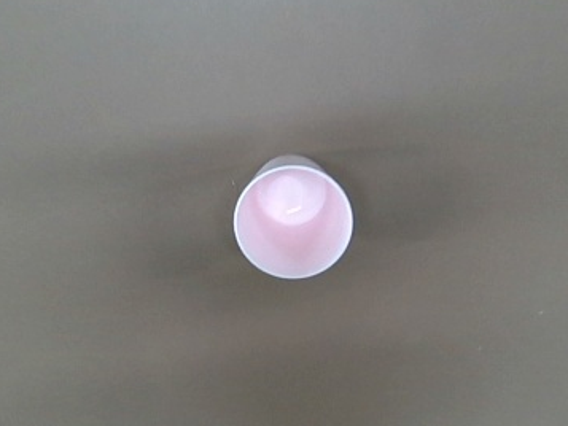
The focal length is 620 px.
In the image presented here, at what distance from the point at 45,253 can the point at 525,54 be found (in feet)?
1.296

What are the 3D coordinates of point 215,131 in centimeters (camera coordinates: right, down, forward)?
(-5.1, -6.1, 46.0)

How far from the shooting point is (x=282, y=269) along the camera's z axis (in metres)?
0.417

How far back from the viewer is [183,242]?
0.486 metres

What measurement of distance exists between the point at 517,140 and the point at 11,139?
38.1 cm

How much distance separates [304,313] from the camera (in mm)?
507

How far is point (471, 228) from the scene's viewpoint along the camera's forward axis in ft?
1.600

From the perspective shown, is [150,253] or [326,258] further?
[150,253]

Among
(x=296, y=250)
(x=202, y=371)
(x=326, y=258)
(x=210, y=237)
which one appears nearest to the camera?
(x=326, y=258)

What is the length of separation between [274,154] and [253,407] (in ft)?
0.730

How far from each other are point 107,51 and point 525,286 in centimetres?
37.5

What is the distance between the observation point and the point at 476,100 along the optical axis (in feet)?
1.503

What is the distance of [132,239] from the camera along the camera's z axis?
483mm

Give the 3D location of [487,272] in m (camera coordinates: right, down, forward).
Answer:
(0.165, 0.048, 0.500)

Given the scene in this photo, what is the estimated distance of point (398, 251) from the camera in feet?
1.616

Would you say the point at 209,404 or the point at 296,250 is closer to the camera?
the point at 296,250

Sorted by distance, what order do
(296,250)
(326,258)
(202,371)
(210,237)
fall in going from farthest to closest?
1. (202,371)
2. (210,237)
3. (296,250)
4. (326,258)

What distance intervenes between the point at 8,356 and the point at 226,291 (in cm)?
19.3

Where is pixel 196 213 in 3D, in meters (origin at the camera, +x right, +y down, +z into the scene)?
(-0.068, 0.001, 0.479)

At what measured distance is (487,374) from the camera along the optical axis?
1.730 ft

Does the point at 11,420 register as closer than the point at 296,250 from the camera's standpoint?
No

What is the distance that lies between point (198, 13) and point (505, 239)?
293 millimetres

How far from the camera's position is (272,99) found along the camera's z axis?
1.491ft
